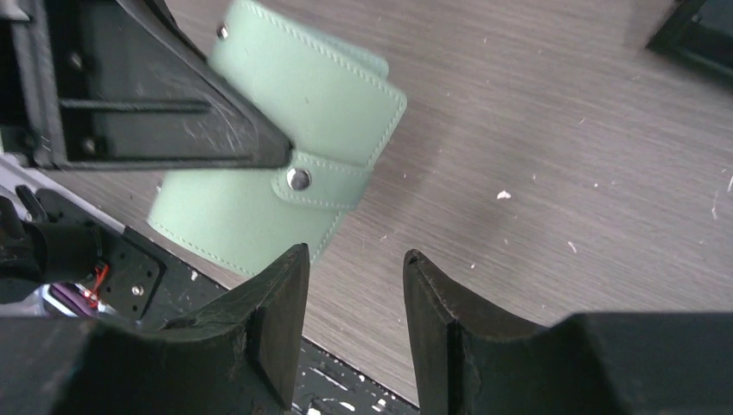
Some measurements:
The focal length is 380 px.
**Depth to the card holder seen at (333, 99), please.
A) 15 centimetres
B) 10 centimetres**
A) 15 centimetres

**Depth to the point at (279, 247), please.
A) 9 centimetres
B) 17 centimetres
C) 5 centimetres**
B) 17 centimetres

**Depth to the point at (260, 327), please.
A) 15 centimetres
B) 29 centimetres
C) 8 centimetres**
C) 8 centimetres

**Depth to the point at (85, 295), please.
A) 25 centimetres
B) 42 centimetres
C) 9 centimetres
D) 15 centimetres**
B) 42 centimetres

